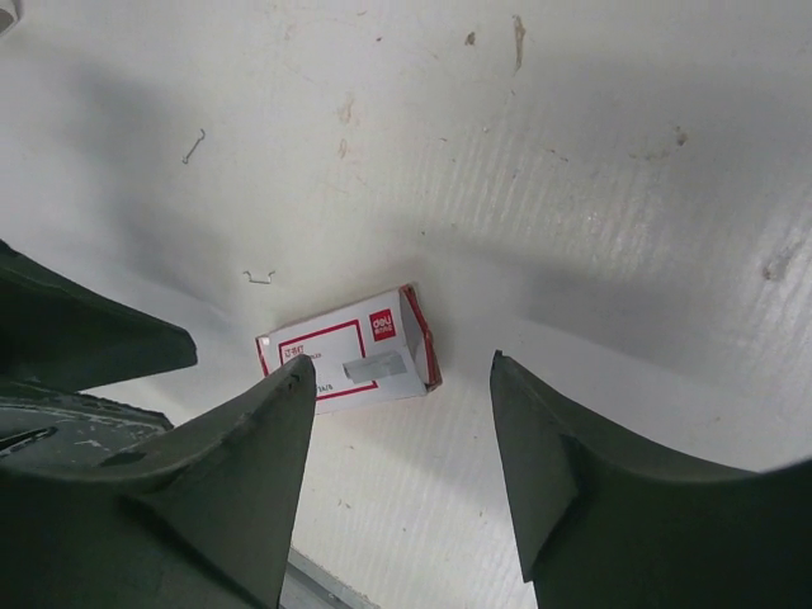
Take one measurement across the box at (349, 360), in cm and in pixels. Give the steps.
Actual size ≈ 3.7 cm
Edge pixels: (332, 310), (364, 403)
Size in pixels = √((364 − 332)² + (403 − 310)²) = 98 px
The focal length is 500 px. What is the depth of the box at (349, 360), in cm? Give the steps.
Depth = focal length × actual size / size in pixels = 500 × 3.7 / 98 = 18.9 cm
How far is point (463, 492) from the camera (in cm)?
18.8
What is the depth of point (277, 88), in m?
0.200
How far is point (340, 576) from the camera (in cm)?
22.8
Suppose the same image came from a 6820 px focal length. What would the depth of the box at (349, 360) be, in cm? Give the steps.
Depth = focal length × actual size / size in pixels = 6820 × 3.7 / 98 = 257.5 cm
